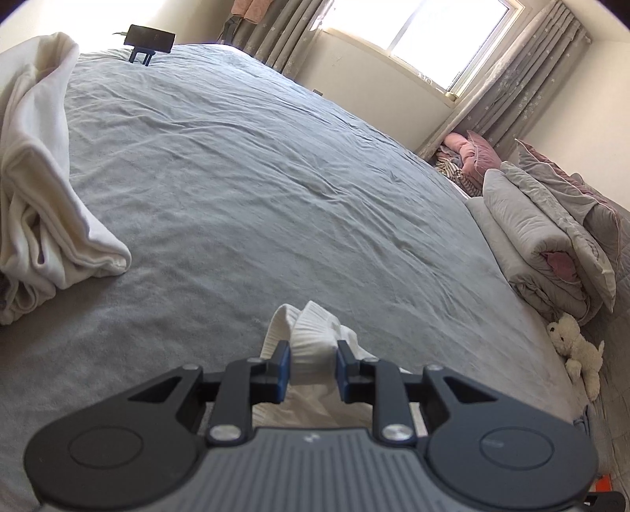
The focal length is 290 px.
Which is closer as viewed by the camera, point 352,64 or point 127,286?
point 127,286

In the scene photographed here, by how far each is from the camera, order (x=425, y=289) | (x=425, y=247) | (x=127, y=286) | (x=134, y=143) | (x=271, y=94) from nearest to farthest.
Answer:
(x=127, y=286) → (x=134, y=143) → (x=425, y=289) → (x=425, y=247) → (x=271, y=94)

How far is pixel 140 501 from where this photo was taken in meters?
0.04

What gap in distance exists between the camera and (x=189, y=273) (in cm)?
23.9

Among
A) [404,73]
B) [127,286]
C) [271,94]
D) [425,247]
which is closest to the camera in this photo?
[127,286]

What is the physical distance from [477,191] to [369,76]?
1.28 metres

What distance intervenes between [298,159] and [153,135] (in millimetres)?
277

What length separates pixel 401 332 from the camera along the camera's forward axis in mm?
333

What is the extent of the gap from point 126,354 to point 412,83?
8.550 feet

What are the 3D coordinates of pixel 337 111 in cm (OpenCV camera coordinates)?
(12.3, -75.3, 118.4)

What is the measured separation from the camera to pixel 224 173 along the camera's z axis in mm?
374

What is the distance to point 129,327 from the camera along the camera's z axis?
7.08 inches

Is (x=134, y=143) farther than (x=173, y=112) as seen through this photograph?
No

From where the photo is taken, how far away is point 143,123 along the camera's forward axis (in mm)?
366

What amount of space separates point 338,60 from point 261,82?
4.878 ft

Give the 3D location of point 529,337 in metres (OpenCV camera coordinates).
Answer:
(0.545, 0.150, 0.573)

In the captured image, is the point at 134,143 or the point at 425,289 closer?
the point at 134,143

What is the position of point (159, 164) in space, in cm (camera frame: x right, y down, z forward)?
(-19.4, -14.4, 32.2)

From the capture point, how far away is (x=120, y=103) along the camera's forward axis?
37.2cm

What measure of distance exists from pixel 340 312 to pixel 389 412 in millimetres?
234

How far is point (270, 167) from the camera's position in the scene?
1.497 ft

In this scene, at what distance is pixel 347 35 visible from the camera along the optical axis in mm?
1781

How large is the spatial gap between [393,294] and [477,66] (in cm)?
262.4
